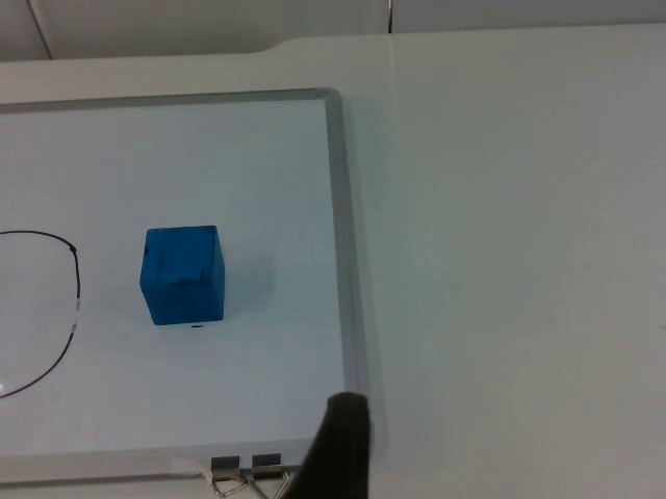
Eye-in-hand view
**Depth to the blue cube, please. Measure in mm. Use a full sentence.**
In camera coordinates, the blue cube has a depth of 417 millimeters.

